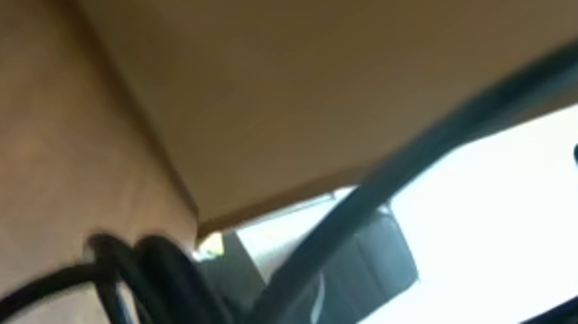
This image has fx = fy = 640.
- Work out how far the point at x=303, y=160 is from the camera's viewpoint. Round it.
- I'd estimate 99 centimeters.
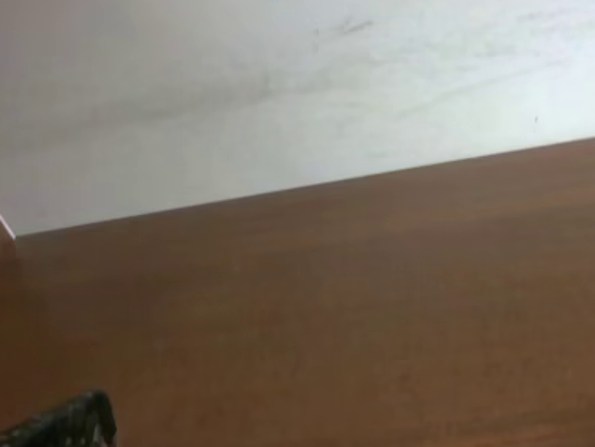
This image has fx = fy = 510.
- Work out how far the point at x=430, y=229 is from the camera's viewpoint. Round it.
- I'd estimate 47 centimeters.
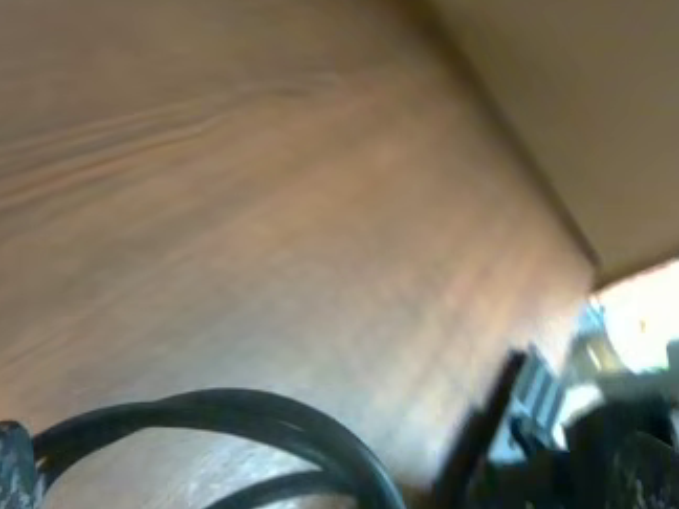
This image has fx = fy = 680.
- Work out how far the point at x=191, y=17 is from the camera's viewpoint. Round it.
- I'd estimate 53 centimeters.
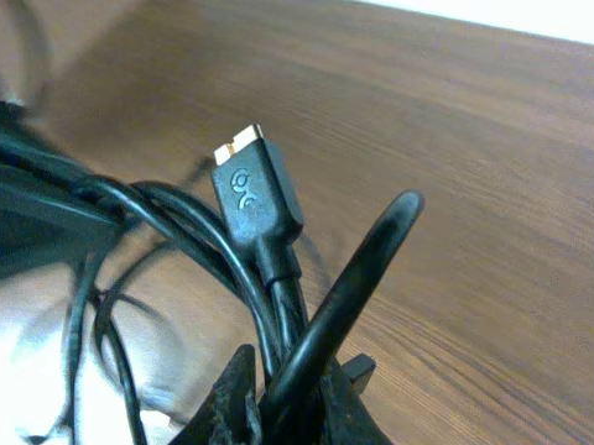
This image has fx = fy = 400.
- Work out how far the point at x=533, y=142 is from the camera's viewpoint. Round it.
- I'd estimate 41 centimeters.
